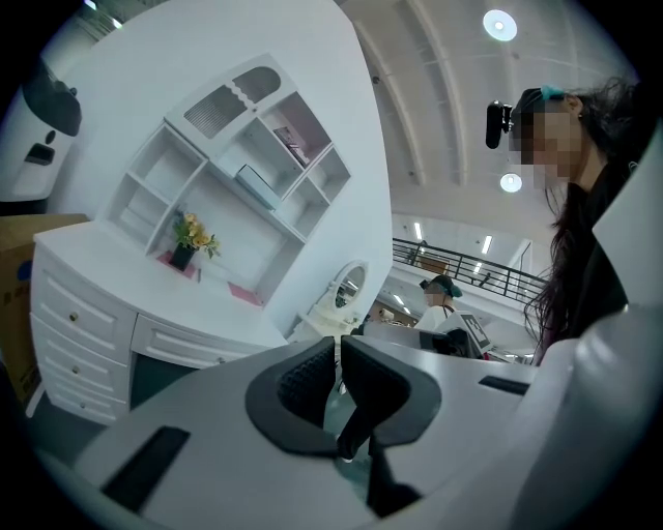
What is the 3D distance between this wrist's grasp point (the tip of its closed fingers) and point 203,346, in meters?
0.559

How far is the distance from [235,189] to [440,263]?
498.2 cm

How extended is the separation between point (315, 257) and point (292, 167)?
2.560 ft

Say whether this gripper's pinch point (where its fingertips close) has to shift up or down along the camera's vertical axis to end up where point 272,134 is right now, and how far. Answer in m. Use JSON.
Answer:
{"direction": "up", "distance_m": 0.732}

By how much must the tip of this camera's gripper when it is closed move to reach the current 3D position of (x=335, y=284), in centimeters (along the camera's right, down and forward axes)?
(0.6, 17.5, 154.6)

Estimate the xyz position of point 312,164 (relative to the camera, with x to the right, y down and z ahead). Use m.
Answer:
(-0.133, -0.612, 0.870)

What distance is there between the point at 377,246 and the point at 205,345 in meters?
2.102

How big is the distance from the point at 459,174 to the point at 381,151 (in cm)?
435.1

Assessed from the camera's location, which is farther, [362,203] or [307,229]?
[362,203]

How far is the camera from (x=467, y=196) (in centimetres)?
408.5

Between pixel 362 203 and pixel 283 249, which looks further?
pixel 362 203

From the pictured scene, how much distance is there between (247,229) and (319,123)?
2.744 ft

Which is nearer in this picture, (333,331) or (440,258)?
(333,331)

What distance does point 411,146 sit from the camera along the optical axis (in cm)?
402.0

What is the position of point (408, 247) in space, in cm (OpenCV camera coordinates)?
(245.9, -49.2, 484.8)

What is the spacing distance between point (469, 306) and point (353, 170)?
13.430ft

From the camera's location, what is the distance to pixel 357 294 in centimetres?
208.2

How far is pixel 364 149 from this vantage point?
4.788 feet

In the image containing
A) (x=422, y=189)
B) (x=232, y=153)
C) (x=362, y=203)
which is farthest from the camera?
(x=422, y=189)

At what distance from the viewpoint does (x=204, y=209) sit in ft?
2.405

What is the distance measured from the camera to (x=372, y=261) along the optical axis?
2145 mm

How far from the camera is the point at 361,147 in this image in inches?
56.01

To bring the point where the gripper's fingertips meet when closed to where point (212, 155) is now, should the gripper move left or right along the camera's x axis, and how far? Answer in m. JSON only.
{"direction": "left", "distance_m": 0.541}

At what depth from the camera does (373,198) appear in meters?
1.793

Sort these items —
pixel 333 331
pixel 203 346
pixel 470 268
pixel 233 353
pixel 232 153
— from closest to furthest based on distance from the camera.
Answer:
pixel 203 346, pixel 233 353, pixel 232 153, pixel 333 331, pixel 470 268

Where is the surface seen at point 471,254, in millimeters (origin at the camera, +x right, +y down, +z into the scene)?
(5380, -340, 4945)

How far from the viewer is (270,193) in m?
0.686
